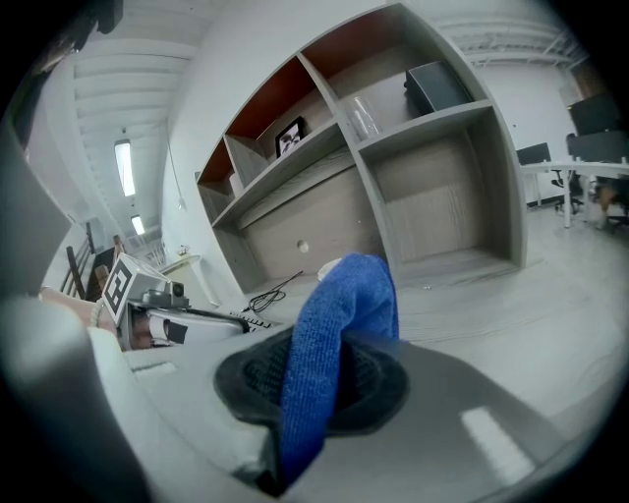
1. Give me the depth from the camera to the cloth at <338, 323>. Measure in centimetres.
7.9 centimetres
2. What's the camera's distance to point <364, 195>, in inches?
14.3 inches
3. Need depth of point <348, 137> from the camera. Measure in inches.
8.3 inches
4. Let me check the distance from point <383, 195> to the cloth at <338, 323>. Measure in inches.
13.8 inches
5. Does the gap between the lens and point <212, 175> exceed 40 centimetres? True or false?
true
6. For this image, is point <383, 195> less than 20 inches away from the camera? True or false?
true
